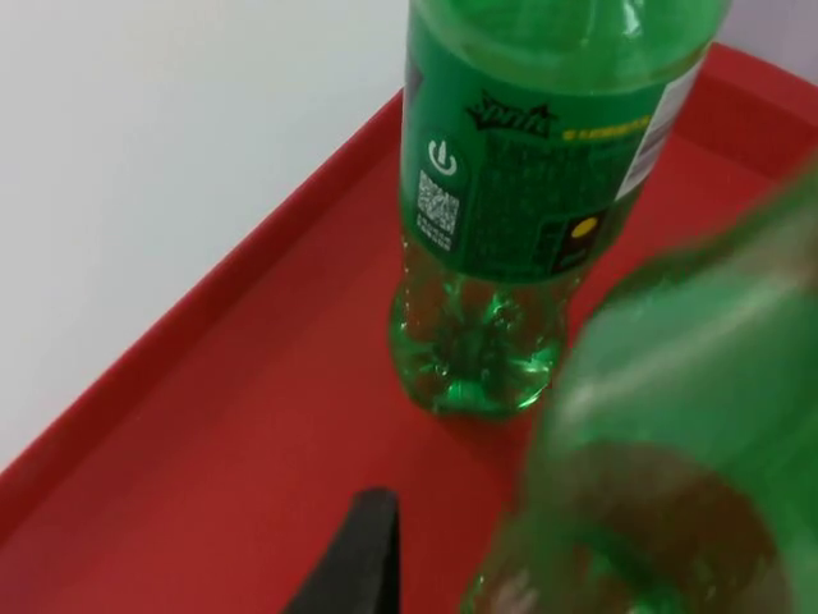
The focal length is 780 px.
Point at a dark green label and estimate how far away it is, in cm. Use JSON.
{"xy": [515, 173], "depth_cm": 15.9}
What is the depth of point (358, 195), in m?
0.32
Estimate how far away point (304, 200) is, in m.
0.31
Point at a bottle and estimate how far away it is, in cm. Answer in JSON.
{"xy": [543, 102], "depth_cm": 14.5}
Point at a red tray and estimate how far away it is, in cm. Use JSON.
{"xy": [188, 489], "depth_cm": 25.7}
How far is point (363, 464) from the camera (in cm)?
26.4
